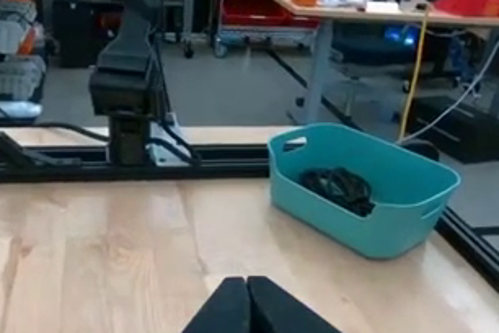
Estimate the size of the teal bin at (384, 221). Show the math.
True size ~ 20.4 cm
Edge pixels: (270, 152), (436, 224)
Apparent size = sqrt((436 - 270)**2 + (224 - 152)**2) = 181 px
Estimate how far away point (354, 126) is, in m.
3.112
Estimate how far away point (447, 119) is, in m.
2.928
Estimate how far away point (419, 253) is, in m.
0.578
